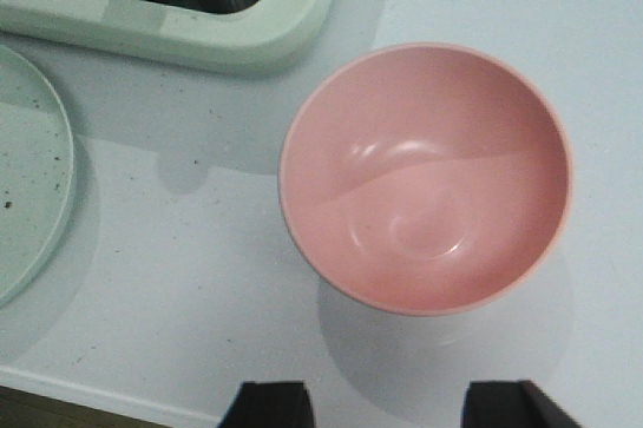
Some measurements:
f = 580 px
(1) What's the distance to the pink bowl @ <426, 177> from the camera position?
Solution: roughly 12.5 in
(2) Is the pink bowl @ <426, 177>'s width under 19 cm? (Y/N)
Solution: Y
